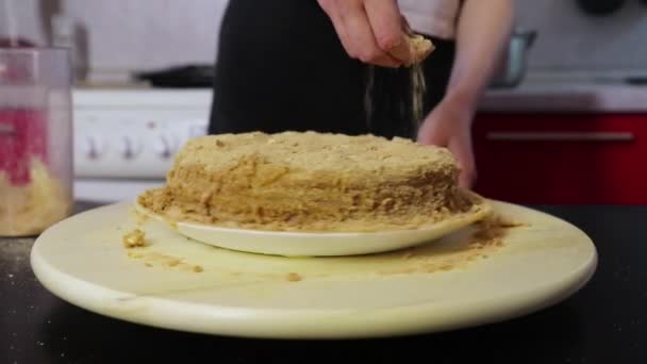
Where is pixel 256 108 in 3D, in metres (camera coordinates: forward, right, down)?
(1.39, -0.12, -0.13)

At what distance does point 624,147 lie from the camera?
1.71 meters

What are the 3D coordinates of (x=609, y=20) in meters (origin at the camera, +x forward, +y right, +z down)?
(2.25, 0.84, -0.47)

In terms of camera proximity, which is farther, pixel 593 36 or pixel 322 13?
pixel 593 36

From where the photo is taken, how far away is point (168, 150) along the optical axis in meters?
1.83

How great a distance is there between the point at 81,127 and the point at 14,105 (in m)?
1.01

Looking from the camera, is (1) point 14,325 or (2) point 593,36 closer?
(1) point 14,325

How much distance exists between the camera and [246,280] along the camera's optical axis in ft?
1.86

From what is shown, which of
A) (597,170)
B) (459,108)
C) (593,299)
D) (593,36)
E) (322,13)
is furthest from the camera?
(593,36)

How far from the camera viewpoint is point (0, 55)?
0.90 metres

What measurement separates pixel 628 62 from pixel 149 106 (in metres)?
1.39

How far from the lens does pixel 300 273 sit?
0.60 metres

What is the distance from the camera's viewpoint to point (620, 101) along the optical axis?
1.69 meters

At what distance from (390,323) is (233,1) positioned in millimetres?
1039

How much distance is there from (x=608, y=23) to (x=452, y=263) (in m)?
1.85

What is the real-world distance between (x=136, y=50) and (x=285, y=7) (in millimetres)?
1251

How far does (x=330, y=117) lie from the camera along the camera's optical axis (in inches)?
53.4

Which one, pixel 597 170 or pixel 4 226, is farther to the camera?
pixel 597 170

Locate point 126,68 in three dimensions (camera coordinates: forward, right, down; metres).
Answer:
(2.47, -0.63, -0.36)

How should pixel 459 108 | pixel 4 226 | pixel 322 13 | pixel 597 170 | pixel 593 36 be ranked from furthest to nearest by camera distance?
1. pixel 593 36
2. pixel 597 170
3. pixel 322 13
4. pixel 459 108
5. pixel 4 226

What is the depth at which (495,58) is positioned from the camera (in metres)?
1.26

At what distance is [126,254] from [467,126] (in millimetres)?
601

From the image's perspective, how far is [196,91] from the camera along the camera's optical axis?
1842 millimetres
